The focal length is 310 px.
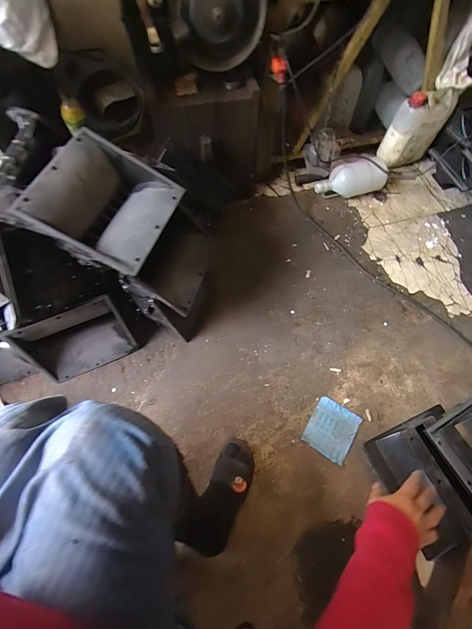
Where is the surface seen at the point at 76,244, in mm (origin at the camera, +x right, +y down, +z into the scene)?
(-300, -131, 575)

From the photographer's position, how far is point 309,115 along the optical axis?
108.9 cm

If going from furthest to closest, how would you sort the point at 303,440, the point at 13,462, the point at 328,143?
the point at 328,143
the point at 303,440
the point at 13,462

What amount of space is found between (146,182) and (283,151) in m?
0.680

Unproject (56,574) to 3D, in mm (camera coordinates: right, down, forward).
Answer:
(-193, 280, 330)

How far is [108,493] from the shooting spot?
1.227ft

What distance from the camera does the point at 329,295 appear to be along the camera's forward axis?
1.003 m

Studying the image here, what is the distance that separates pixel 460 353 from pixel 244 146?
0.957m

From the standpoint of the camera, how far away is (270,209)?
3.858 feet

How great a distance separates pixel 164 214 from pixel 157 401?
499 mm

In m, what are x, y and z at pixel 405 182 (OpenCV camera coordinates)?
(0.688, -0.536, 1.244)

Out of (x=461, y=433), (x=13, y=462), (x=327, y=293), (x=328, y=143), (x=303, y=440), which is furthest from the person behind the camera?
(x=328, y=143)

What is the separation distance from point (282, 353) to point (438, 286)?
0.591m

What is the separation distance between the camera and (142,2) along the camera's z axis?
33.30 inches

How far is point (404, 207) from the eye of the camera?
1.193m

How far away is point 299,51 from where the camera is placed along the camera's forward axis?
4.170 ft

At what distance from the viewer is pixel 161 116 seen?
858mm

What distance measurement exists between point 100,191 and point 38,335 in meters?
0.378

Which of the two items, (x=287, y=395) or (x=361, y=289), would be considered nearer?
(x=287, y=395)

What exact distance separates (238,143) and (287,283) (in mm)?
494

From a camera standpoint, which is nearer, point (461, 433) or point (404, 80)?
point (461, 433)

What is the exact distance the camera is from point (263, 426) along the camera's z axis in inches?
32.14

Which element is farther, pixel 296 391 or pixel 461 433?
pixel 296 391
